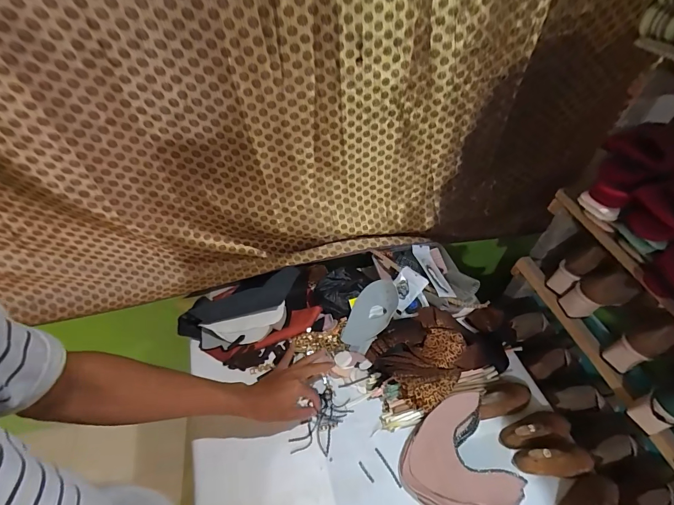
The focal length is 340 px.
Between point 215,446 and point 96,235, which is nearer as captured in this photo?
point 215,446

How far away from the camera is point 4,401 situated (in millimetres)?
295

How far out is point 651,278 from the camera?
0.51 meters

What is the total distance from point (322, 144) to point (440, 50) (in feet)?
0.88

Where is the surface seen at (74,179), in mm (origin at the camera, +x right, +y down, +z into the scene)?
(-468, -130, 602)

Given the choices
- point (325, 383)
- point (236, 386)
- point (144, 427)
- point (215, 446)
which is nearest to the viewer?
point (236, 386)

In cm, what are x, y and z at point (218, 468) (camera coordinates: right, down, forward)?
(-20.7, 37.5, 58.7)

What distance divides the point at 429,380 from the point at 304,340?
273mm

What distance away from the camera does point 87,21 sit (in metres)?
0.46

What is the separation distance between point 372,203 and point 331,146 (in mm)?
192

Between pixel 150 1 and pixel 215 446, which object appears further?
pixel 215 446

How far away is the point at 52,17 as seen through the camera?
448mm

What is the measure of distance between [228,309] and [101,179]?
0.35 metres

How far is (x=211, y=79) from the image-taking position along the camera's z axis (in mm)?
550

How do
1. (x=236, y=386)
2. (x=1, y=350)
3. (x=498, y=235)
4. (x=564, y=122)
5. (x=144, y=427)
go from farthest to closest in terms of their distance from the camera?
(x=144, y=427), (x=498, y=235), (x=564, y=122), (x=236, y=386), (x=1, y=350)

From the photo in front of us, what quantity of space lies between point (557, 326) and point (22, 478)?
1.11m

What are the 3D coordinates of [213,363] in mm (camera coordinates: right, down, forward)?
(-284, 254, 776)

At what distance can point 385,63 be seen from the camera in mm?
583

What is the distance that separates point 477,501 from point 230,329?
1.806 feet

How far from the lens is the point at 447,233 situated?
102.7cm

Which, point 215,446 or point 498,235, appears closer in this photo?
point 215,446

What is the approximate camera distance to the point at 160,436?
4.201 ft

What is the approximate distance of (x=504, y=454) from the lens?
63.5cm
